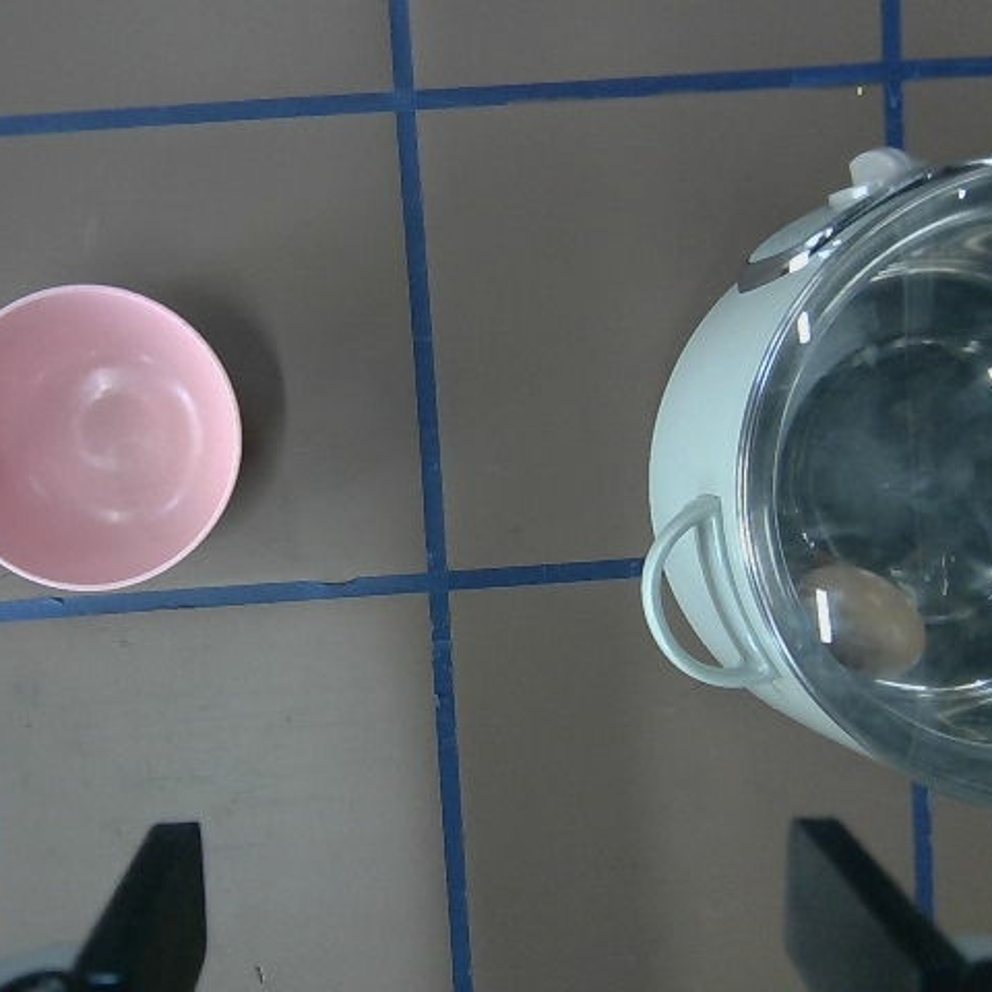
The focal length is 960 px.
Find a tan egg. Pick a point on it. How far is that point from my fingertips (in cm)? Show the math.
Where the fingertips would meet: pixel (488, 842), depth ≈ 16.0 cm
Tan egg: pixel (866, 618), depth ≈ 41.2 cm
Forward = object depth - fingertip depth = 41.2 - 16.0 = 25.2 cm
Right of the fingertips ≈ 18.2 cm
Down from the fingertips ≈ -0.5 cm
Total distance = √(forward² + right² + down²) = √(25.2² + 18.2² + (-0.5)²) = 31.1 cm
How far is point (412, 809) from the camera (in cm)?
48.3
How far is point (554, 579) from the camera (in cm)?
48.0
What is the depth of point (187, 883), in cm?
13.6
